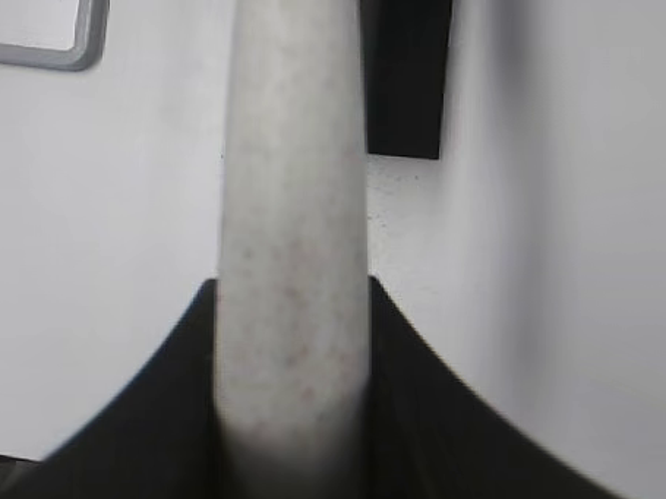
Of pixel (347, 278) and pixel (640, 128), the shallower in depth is pixel (347, 278).
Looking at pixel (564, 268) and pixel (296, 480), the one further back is pixel (564, 268).
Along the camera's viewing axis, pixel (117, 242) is 34.2 cm out.
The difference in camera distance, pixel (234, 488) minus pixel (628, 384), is -23.2 cm.
